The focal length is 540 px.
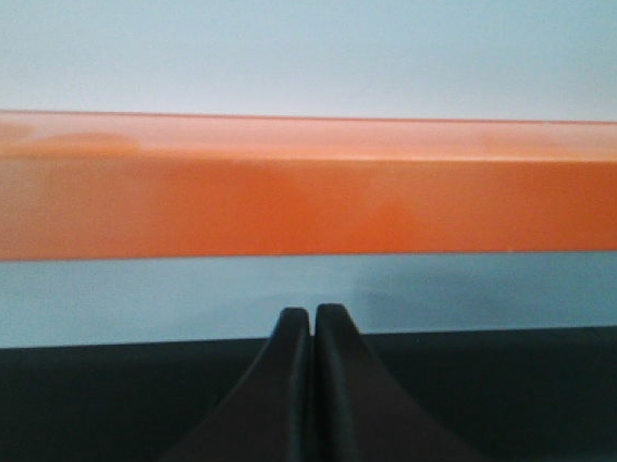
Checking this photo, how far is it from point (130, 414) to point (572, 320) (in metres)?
0.14

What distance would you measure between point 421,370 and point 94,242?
0.363 feet

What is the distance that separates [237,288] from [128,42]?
0.07m

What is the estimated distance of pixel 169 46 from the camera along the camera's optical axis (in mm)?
113

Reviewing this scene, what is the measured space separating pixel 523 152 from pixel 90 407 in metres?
0.14

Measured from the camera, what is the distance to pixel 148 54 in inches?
4.47

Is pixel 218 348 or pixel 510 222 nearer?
pixel 510 222

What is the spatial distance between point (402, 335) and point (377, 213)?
7.0cm

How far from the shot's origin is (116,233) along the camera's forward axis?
107 millimetres

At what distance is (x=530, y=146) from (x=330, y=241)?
0.05m

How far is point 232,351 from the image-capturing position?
0.535ft

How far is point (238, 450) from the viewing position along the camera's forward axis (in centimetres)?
6.7

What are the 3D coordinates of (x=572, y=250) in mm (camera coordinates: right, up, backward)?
(60, -4, -122)

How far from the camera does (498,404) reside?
17.9cm

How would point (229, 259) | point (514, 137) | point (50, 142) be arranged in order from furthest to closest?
point (229, 259) > point (514, 137) > point (50, 142)

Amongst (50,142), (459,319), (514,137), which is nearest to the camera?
(50,142)

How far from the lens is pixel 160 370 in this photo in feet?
0.54

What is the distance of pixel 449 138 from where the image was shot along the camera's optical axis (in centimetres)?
11.9

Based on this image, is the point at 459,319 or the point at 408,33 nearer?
the point at 408,33

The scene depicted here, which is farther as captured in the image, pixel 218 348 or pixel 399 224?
pixel 218 348

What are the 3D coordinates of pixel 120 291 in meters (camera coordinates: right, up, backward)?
(-0.053, -0.017, -0.153)

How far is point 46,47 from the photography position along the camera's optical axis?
11.1 centimetres

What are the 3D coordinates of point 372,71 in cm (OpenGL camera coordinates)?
(1.5, 3.7, -12.1)
